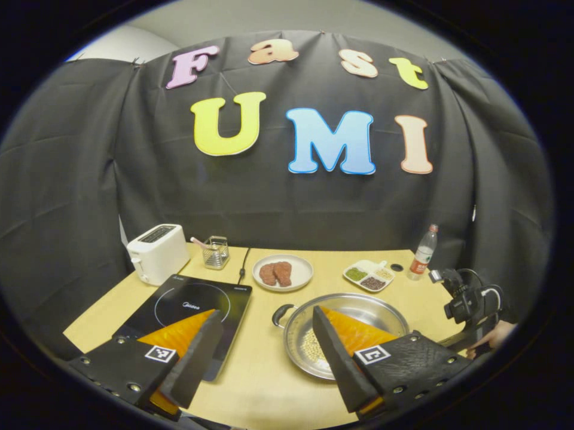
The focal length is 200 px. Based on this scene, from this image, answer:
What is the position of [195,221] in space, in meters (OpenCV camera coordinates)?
(-0.457, 0.037, 0.884)

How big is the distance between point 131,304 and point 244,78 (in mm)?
1165

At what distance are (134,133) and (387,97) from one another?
1.37 metres

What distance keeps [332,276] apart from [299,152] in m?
0.58

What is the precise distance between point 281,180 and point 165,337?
78.1cm

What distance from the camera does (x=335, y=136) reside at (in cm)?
74.9

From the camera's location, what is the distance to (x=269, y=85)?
0.69 metres

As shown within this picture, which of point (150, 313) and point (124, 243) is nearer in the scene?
point (150, 313)

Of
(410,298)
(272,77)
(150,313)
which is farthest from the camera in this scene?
(272,77)

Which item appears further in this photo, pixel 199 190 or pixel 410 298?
pixel 199 190

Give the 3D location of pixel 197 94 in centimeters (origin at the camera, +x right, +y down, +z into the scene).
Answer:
(-42.5, -69.1, 69.4)

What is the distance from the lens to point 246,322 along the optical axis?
1.420ft

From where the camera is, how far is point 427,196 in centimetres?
80.4

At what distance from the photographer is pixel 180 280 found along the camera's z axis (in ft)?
1.71

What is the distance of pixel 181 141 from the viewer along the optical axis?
0.77m

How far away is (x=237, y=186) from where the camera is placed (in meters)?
0.83

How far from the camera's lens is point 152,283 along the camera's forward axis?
525mm
